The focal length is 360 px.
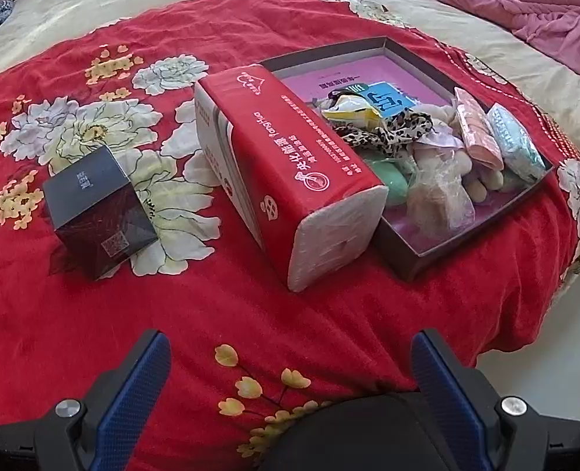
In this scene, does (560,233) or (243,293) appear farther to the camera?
(560,233)

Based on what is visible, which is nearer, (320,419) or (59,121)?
(320,419)

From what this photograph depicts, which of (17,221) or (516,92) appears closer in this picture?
(17,221)

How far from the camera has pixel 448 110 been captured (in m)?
0.317

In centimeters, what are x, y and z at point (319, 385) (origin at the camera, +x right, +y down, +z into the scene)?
(2.0, 10.5, 23.6)

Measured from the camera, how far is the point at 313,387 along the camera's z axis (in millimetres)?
233

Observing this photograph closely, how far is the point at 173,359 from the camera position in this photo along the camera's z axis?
236mm

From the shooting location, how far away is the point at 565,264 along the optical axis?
32.2 centimetres

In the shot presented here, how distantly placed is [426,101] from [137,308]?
0.395 meters

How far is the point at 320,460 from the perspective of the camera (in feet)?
0.630

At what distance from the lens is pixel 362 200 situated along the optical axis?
0.222 meters

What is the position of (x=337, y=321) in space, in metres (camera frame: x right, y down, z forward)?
(0.034, 0.062, 0.253)

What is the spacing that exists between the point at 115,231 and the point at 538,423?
0.296 m

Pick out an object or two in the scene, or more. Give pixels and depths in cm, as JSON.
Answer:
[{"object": "red floral blanket", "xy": [5, 295], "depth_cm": 25.4}, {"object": "dark shallow tray", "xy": [467, 237], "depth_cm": 27.4}, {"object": "red tissue pack", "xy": [286, 173], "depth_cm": 22.2}, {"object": "dark box", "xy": [99, 214], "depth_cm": 25.1}]

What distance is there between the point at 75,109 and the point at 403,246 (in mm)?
455

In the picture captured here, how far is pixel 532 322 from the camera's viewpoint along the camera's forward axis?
28.2 cm

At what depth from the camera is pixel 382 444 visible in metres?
0.194

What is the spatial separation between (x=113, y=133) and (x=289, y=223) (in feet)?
0.940
